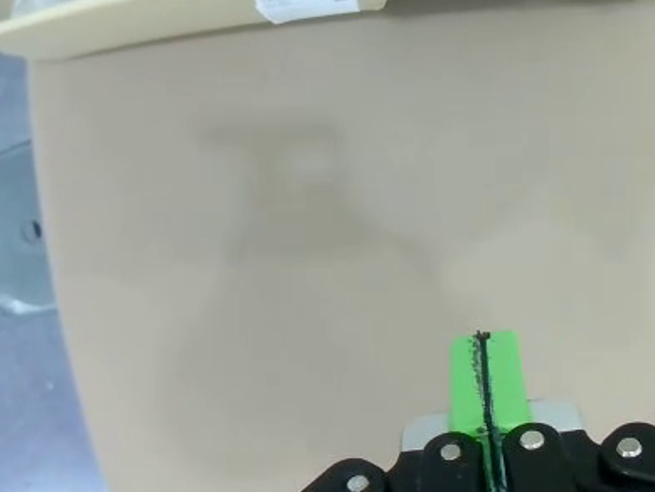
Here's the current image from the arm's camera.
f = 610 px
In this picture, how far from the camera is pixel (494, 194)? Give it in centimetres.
38.1 cm
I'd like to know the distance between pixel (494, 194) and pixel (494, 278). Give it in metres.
0.056 m
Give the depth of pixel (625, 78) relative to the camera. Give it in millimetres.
365 mm
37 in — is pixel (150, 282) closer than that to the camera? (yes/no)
yes
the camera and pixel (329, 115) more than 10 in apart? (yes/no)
yes
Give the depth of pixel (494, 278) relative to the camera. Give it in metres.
0.391 m
